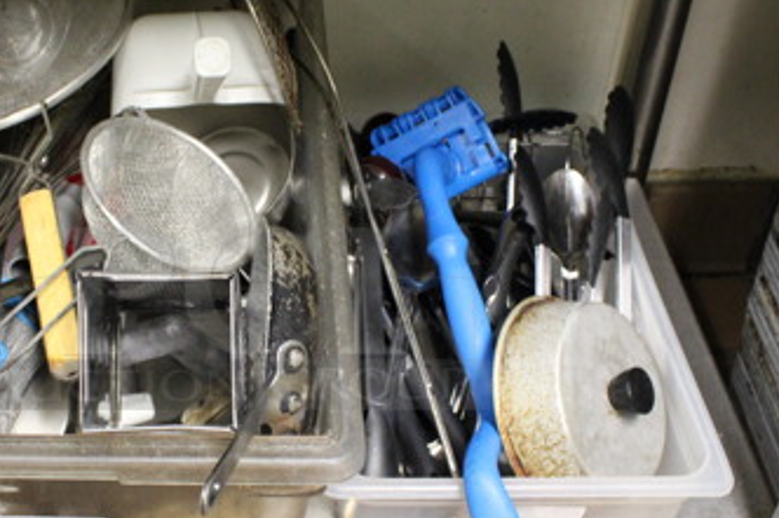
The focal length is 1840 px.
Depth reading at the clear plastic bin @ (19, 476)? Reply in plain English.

Roughly 1.24 m.

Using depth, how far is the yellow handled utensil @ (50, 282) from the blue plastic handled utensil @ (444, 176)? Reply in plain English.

I'd say 0.36 m.

